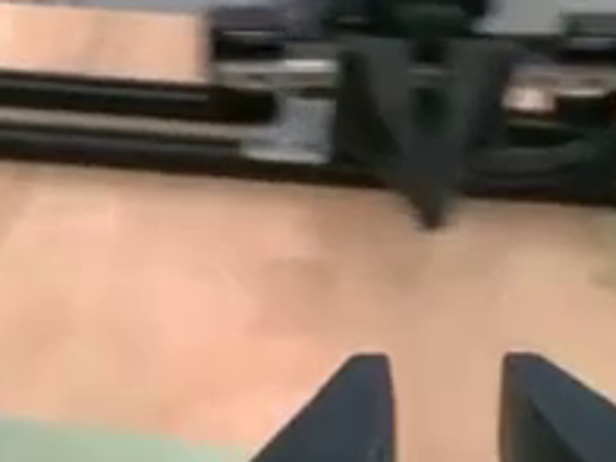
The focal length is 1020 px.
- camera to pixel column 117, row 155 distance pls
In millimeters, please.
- Roughly 690 millimeters from the viewpoint.
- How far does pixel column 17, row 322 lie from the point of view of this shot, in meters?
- 0.601 meters or so.
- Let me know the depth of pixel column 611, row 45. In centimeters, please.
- It's about 42.0 centimeters away.
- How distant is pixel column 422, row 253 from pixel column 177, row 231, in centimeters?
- Close to 15.6 centimeters.
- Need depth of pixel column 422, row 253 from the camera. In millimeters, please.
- That's 643 millimeters.
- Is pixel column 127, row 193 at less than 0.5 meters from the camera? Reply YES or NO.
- NO.
